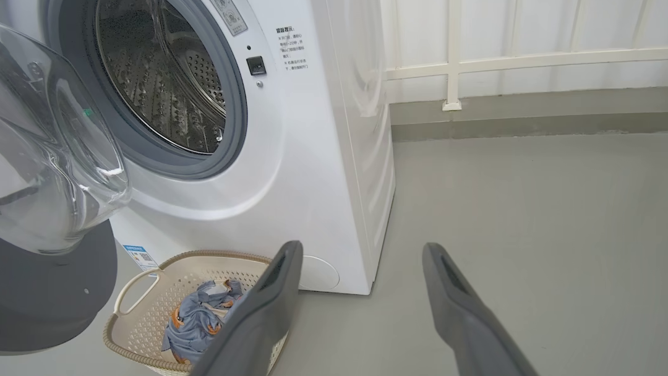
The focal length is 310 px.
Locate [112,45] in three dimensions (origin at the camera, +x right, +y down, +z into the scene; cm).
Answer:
(-38.7, -24.9, 55.2)

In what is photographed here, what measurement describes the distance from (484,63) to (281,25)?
0.937 m

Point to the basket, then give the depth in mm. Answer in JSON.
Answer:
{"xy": [143, 324], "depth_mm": 555}

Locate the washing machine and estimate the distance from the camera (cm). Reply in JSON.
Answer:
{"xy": [304, 164], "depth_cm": 44.0}

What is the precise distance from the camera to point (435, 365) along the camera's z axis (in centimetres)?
45.9

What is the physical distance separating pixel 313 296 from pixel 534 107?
0.987 m

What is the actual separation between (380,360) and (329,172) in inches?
12.66

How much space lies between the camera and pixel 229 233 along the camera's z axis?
57.6cm

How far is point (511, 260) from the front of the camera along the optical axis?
0.596 m

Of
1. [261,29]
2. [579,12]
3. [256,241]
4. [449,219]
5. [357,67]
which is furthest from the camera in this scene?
[579,12]

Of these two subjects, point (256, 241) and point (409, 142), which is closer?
point (256, 241)

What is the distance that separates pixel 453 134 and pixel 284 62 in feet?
2.852

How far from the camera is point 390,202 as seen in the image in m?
0.800

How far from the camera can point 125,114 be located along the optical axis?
0.563m

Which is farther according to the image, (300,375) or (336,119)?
(300,375)

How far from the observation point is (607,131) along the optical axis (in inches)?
36.46

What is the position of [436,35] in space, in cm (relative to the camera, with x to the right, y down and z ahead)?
(35.6, -53.0, 105.8)

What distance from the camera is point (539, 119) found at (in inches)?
38.34

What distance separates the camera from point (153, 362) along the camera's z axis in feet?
1.575
